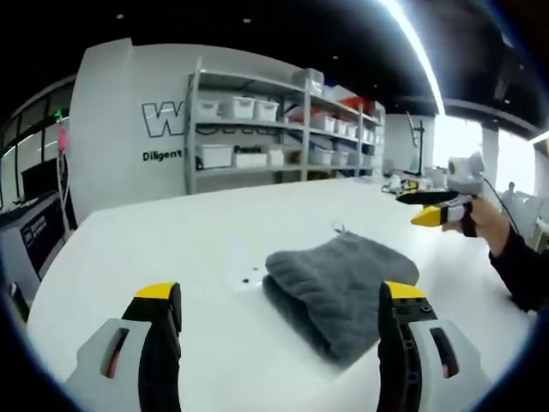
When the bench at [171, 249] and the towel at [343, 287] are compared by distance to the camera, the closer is the towel.
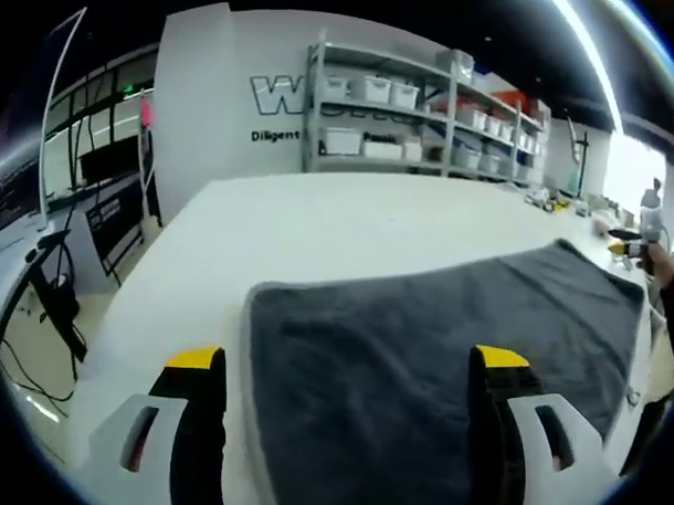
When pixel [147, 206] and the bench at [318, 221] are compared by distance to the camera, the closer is the bench at [318, 221].
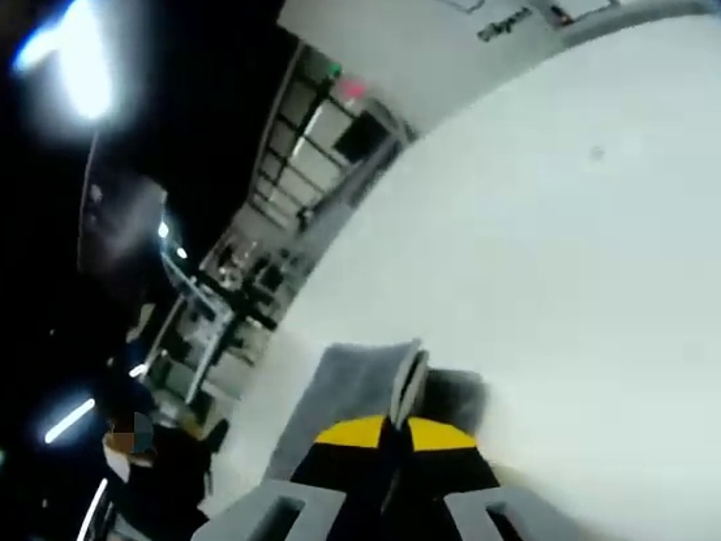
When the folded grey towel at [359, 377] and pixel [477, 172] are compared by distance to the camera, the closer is the folded grey towel at [359, 377].
